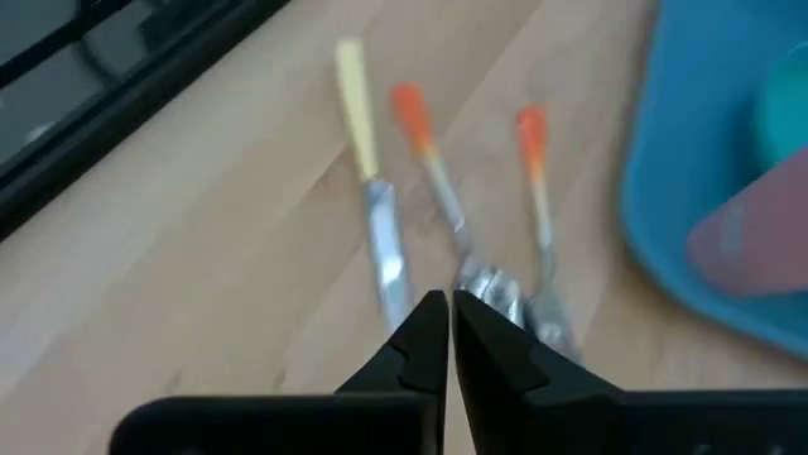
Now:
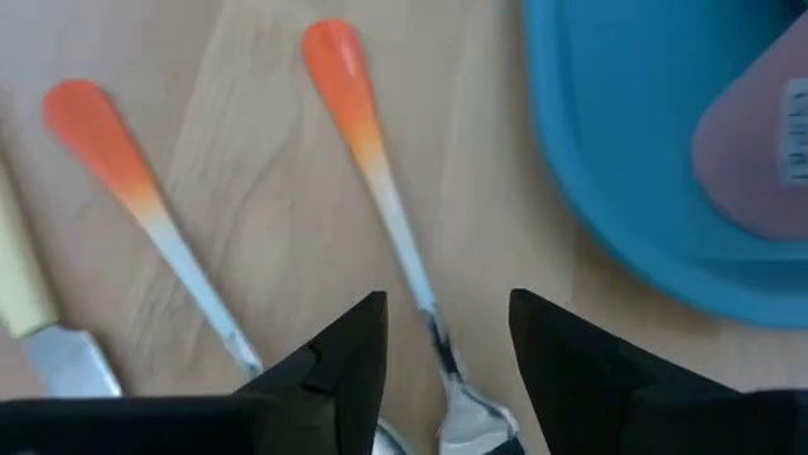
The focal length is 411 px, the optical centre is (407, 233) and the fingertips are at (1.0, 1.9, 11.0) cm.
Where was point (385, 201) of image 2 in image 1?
[538, 195]
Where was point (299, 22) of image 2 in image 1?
[520, 100]
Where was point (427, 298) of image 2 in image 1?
[547, 240]
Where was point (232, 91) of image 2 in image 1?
[479, 117]
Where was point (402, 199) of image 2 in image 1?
[547, 196]
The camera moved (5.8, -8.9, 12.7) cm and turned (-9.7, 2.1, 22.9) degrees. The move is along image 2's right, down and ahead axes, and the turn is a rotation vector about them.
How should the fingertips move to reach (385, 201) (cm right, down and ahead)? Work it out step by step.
Match in image 1: (538, 195)
Lens distortion: small
Without the rotation = (538, 195) rotated by (9.7, -2.1, -22.9) degrees = (487, 78)
Parallax in y = 78 - 201 = -123 px
Pixels from centre = 78 - 233 = -155 px
Depth = (focal length × move down - pixels from centre × move ahead) / parallax = (411 × (-8.9) - (-155) × 12.7) / (-123) = (-3657.9 - (-1968.5)) / (-123) = -1689.4 / (-123) = 13.7 cm
Right of the camera = (x - centre x) × depth / focal length = (385 - 407) × 13.7 / 411 = -0.7 cm
Down from the camera = (y - centre y) × depth / focal length = (201 - 233) × 13.7 / 411 = -1.1 cm
From the fingertips = (right, down, depth) - fingertips = (-0.7, -1.1, 13.7) - (1.0, 1.9, 11.0) = (-1.7, -3.0, 2.7) cm
Is that point where the fingertips would close? no
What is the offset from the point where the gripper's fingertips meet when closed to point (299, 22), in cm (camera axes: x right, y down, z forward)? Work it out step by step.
Match in image 1: (520, 100)
Lens distortion: small
Without the rotation = (520, 100) rotated by (9.7, -2.1, -22.9) degrees = (434, -13)
Parallax in x = 434 - 299 = 135 px
Pixels from centre = 434 - 407 = 27 px
Depth = (focal length × move right - pixels from centre × move ahead) / parallax = (411 × 5.8 - 27 × 12.7) / 135 = (2383.8 - 342.9) / 135 = 2040.9 / 135 = 15.1 cm
Right of the camera = (x - centre x) × depth / focal length = (299 - 407) × 15.1 / 411 = -4.0 cm
Down from the camera = (y - centre y) × depth / focal length = (22 - 233) × 15.1 / 411 = -7.8 cm
From the fingertips = (right, down, depth) - fingertips = (-4.0, -7.8, 15.1) - (1.0, 1.9, 11.0) = (-5.0, -9.7, 4.1) cm
Is that point where the fingertips would close? no
